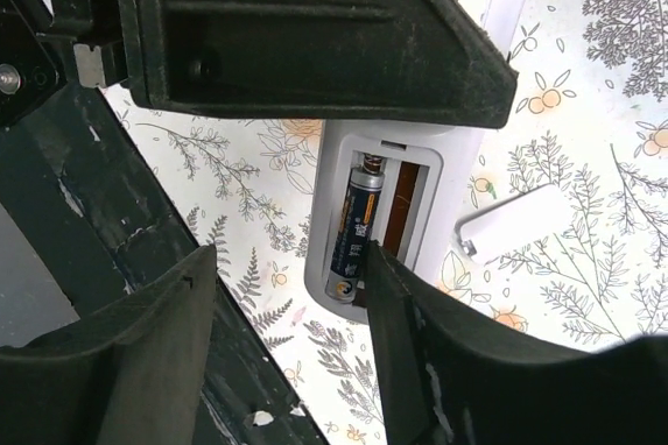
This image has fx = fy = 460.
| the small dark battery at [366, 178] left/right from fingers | 0.8 inches right |
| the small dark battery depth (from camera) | 5.1 inches |
